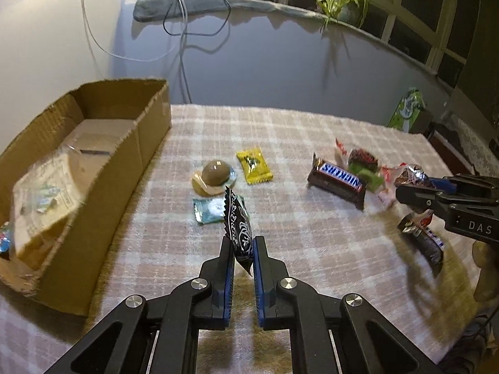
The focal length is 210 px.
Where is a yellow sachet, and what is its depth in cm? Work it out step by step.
Position in the image: (257, 172)
Endpoints: (243, 170), (265, 162)
Span in pixels = sqrt((265 - 243)^2 + (170 - 162)^2) = 23 px
True span ≈ 2.5 cm
Distance from the camera = focal length * true span / span in pixels = 210 * 2.5 / 23 = 22.8 cm
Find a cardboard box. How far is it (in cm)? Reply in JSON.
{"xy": [137, 107], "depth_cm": 24.8}
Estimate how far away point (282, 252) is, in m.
0.166
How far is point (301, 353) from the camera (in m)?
0.044
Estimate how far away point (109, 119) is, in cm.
25.6
